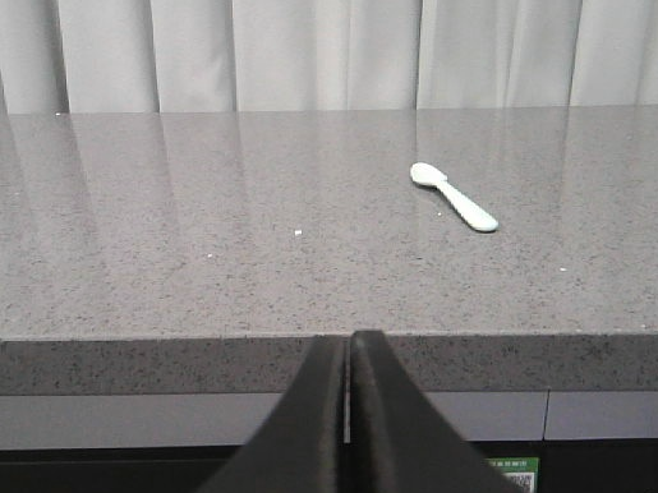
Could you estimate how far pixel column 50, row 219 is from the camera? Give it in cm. 55.7 centimetres from the camera.
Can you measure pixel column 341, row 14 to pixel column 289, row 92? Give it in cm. Close to 13.7 centimetres.
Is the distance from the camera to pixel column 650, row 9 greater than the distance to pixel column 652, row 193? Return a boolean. true
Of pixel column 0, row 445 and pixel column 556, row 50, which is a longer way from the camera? Pixel column 556, row 50 is further away.
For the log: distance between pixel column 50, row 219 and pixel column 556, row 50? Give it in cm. About 72.3 centimetres apart.
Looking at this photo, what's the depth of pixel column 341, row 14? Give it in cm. 90.5 centimetres, roughly.
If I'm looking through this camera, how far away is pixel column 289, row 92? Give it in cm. Pixel column 289, row 92 sits about 95.4 centimetres away.
